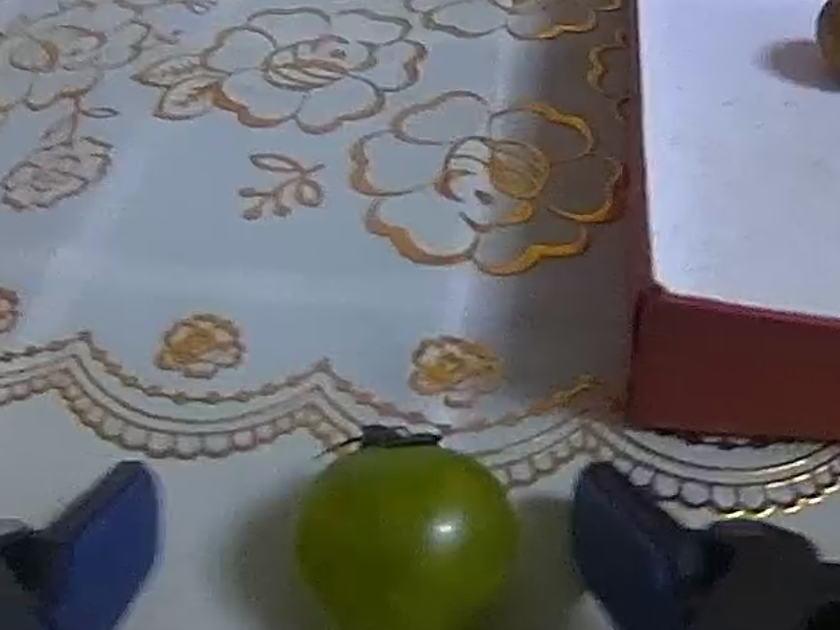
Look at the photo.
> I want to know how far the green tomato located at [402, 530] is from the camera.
13.5 cm, roughly.
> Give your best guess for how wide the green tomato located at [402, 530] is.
It's about 3.2 cm across.
